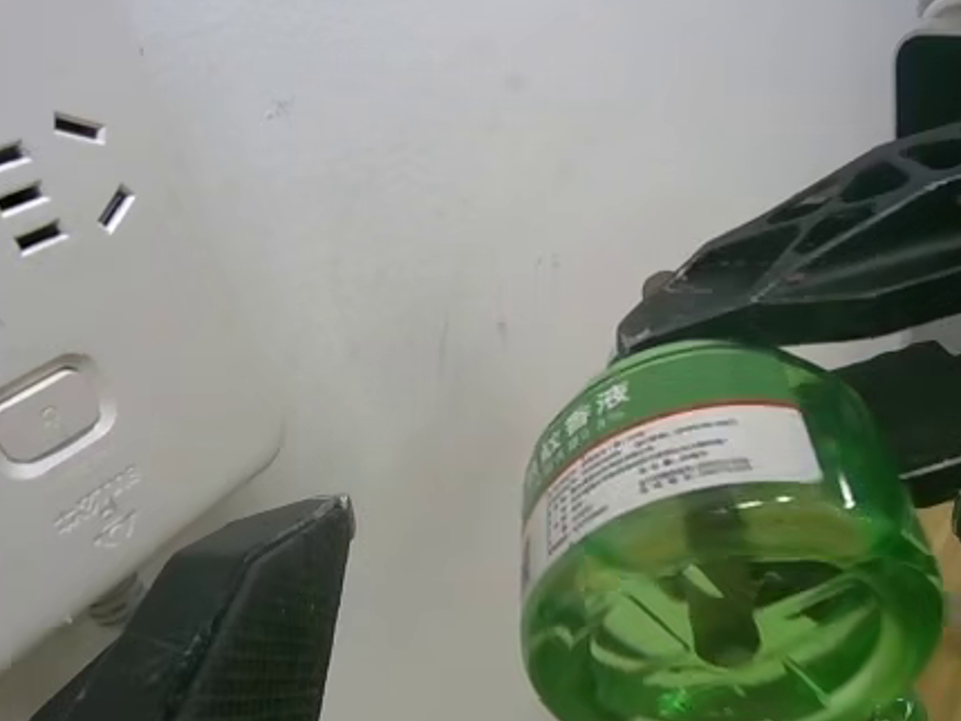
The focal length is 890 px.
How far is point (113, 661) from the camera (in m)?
0.065
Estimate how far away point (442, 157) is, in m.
0.250
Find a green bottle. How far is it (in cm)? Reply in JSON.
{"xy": [666, 493], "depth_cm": 8.9}
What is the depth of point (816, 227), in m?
0.107
